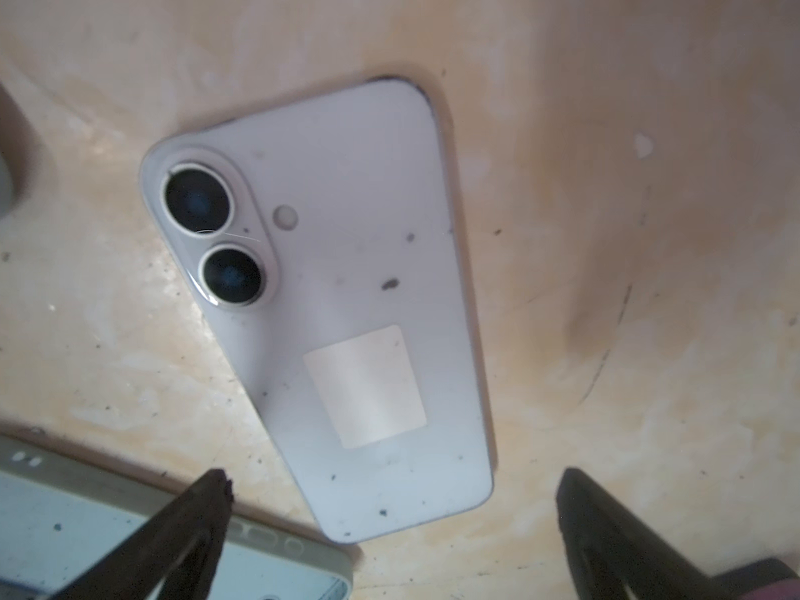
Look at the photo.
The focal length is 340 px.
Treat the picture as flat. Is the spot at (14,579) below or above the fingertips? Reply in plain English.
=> In the picture, the spot at (14,579) is below the fingertips.
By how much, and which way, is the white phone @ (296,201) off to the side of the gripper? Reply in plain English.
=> The lateral move that lines the hand up with the white phone @ (296,201) is 2.3 centimeters left.
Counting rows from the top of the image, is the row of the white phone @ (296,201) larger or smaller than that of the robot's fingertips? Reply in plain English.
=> The row number is smaller for the white phone @ (296,201).
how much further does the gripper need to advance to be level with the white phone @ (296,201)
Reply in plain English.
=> Only counting the approach direction, the white phone @ (296,201) is forward of the fingertip plane by 2.4 centimeters.
